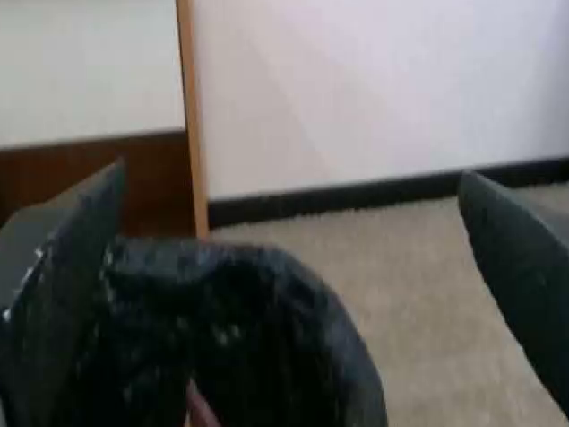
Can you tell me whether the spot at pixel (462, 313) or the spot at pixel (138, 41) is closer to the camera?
spot at pixel (138, 41)
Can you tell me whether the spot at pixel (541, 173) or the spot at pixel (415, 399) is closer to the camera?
spot at pixel (415, 399)
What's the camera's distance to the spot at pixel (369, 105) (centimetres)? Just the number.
88.0
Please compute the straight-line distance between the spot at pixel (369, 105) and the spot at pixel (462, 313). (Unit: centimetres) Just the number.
34.6
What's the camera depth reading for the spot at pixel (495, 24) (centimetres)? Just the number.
87.4
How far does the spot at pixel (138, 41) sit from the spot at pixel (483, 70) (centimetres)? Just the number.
72.4
